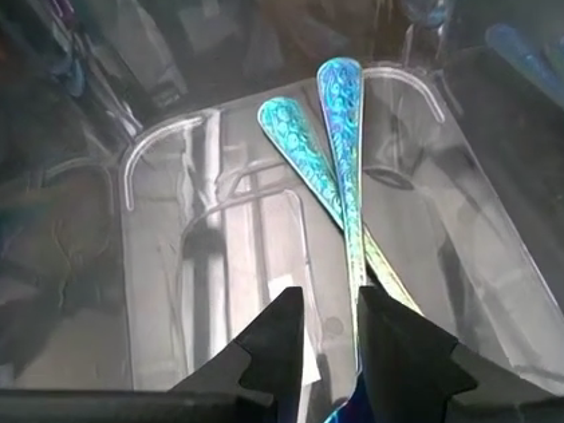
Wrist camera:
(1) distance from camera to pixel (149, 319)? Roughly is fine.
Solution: Roughly 162 mm.
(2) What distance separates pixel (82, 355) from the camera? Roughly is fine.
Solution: About 158 mm.
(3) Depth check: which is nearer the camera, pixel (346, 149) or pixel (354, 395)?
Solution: Pixel (354, 395), it seems.
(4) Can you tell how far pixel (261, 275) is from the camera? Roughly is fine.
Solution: Pixel (261, 275) sits about 165 mm away.
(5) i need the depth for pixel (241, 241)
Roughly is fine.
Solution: It's 171 mm away.
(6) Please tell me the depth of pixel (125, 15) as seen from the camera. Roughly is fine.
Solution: The depth is 159 mm.
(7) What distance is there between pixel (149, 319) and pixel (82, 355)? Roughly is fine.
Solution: 27 mm
